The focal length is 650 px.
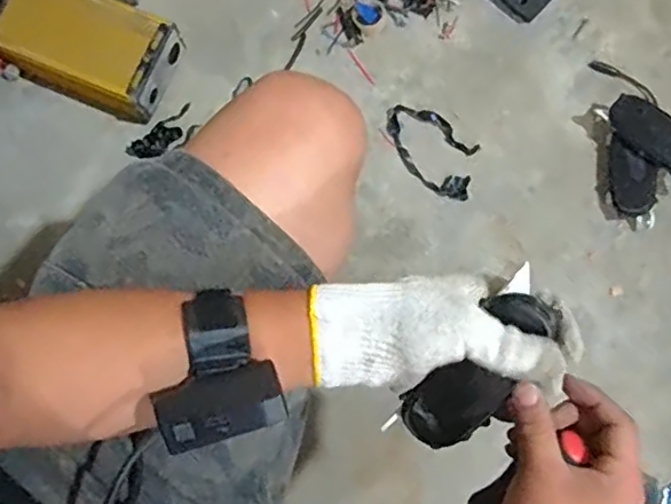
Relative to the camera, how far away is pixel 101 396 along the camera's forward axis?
1.226 feet

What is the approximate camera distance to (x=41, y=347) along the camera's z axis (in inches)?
14.30

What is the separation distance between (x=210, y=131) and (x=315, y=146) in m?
0.080

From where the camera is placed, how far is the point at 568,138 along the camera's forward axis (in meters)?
0.848

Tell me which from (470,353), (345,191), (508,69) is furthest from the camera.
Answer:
(508,69)

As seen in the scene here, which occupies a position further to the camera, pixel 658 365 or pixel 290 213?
pixel 658 365

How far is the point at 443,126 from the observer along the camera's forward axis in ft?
2.804

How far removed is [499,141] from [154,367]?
0.609 metres

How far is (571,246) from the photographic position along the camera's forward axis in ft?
2.702

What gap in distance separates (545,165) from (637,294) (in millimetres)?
198

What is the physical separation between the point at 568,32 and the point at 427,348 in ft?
2.187

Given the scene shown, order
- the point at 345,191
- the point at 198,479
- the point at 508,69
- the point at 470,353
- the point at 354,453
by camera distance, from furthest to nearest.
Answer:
the point at 508,69 > the point at 354,453 > the point at 345,191 > the point at 198,479 > the point at 470,353

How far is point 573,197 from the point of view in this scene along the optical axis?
2.747 ft

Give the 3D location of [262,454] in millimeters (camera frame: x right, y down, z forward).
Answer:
(-54, 150, 483)

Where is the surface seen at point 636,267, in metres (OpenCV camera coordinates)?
(0.378, 0.019, 0.821)

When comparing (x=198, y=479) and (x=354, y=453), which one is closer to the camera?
(x=198, y=479)

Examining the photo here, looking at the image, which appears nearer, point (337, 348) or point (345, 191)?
point (337, 348)

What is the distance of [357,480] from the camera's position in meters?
0.777

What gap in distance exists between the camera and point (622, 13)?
88.3 centimetres

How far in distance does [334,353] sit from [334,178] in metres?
0.140

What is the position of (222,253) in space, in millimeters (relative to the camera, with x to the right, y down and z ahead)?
(-76, 1, 439)

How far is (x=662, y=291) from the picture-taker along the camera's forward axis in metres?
0.817

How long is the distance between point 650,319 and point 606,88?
0.997 feet
